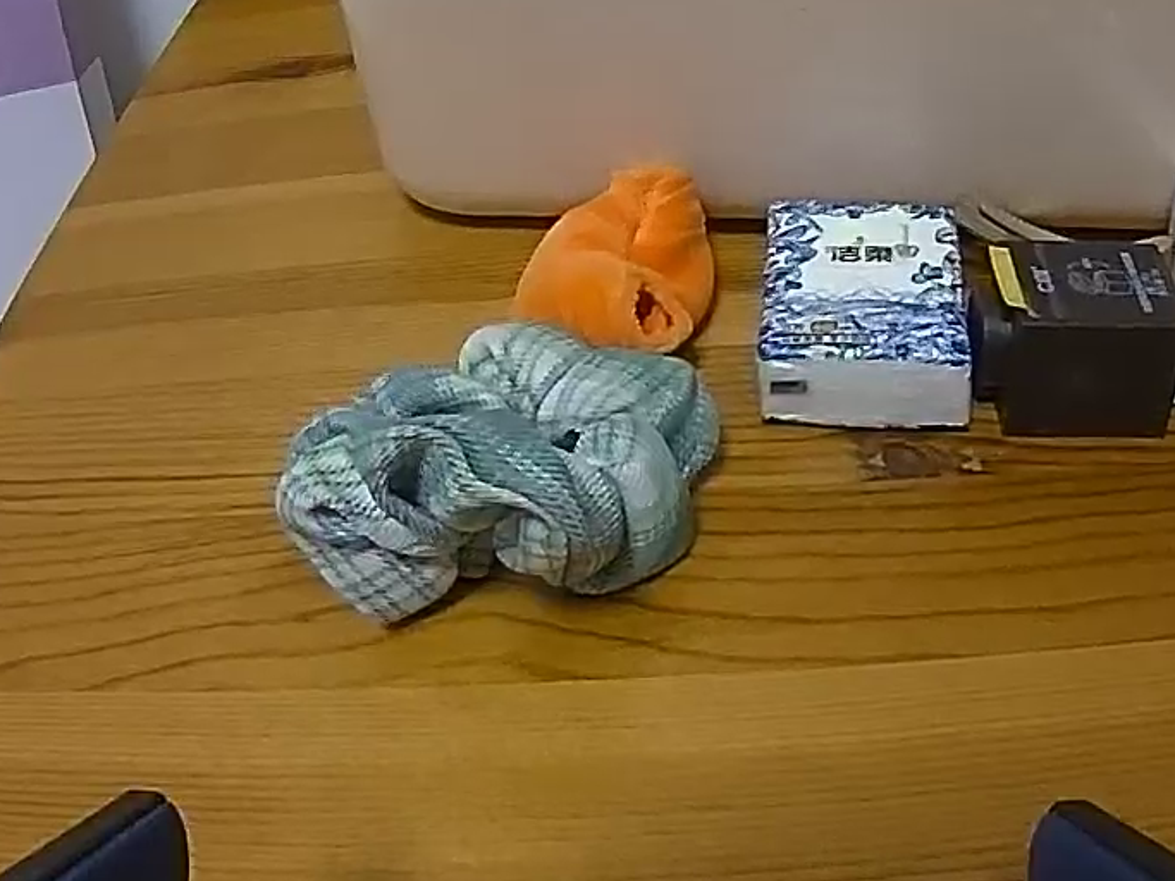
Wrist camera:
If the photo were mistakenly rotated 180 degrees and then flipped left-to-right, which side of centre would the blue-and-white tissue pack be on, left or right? Right.
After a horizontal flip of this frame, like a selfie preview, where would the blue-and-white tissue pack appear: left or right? Left.
